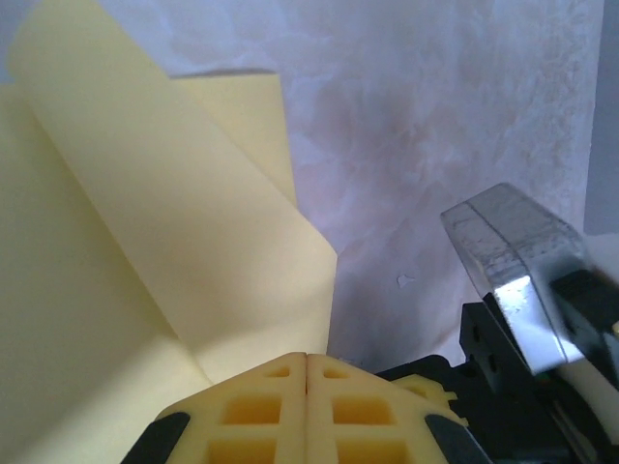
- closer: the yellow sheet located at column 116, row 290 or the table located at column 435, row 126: yellow sheet
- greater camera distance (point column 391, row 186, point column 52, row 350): point column 391, row 186
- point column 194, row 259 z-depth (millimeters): 106
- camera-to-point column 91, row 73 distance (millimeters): 83
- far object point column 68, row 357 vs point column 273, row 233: point column 273, row 233
